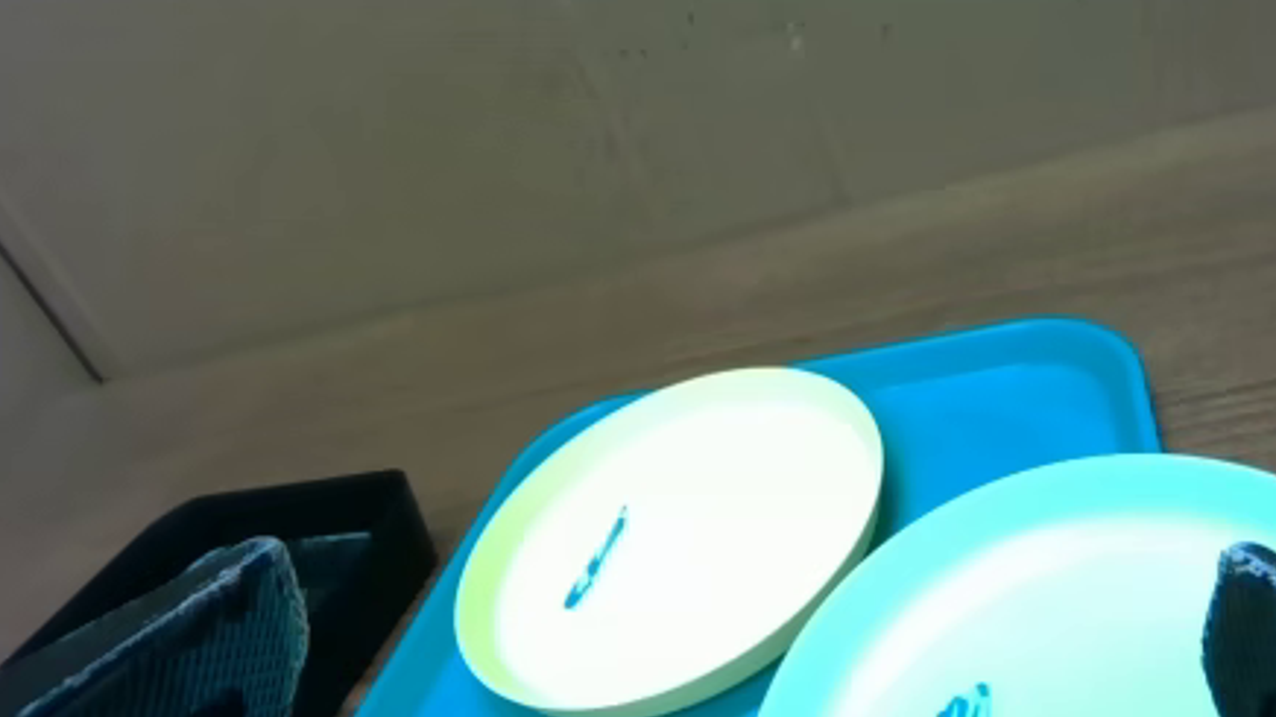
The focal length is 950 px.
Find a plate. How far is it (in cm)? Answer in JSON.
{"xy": [662, 551], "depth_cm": 38.9}
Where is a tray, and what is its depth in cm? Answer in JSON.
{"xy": [1008, 396], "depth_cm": 39.6}
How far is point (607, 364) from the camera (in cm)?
57.0
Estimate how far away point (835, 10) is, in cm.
58.6
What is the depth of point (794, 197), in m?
0.653
